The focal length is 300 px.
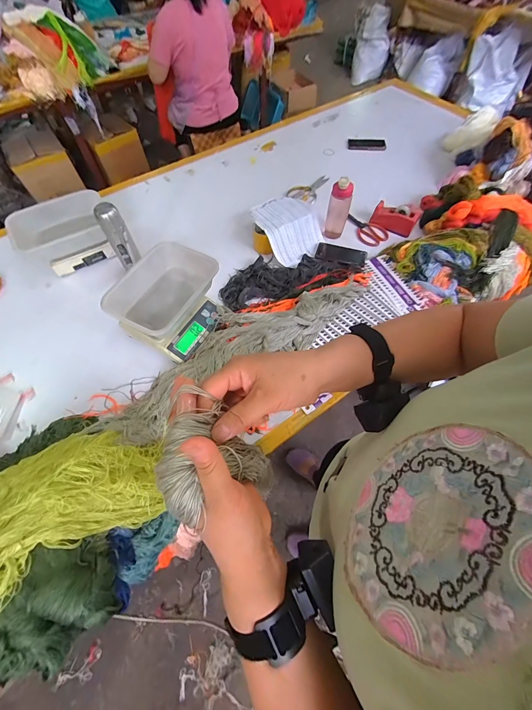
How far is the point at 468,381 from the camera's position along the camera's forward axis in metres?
0.269

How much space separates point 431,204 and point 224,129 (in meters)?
1.736

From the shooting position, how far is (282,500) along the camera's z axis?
4.077 ft

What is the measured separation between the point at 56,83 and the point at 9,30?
1.141 feet

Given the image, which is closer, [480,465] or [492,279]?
[480,465]

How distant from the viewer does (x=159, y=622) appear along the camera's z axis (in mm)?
1039

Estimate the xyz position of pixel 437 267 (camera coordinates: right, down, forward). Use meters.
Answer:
(0.509, -0.258, 0.888)

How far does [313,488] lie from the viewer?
50.00 inches

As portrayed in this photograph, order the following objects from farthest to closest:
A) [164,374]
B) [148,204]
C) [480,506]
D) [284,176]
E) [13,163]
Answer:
1. [13,163]
2. [284,176]
3. [148,204]
4. [164,374]
5. [480,506]

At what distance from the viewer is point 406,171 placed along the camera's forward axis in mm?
1399

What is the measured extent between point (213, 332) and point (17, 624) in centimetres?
64.8

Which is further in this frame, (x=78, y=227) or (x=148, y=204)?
(x=148, y=204)

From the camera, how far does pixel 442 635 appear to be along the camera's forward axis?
16.5 centimetres

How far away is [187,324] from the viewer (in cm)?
83.3

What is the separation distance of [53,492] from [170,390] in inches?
11.69

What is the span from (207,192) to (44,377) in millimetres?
1070

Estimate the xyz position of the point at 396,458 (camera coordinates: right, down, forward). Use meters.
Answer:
(0.113, 0.089, 0.259)

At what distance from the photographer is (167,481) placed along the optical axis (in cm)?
24.1

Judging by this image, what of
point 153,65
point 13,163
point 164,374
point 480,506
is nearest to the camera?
point 480,506

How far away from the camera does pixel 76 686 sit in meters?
0.997

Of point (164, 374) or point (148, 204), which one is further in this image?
point (148, 204)

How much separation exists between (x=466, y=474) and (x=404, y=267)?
2.711ft

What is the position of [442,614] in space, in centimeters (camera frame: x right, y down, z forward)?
(10.1, 14.8, 17.2)
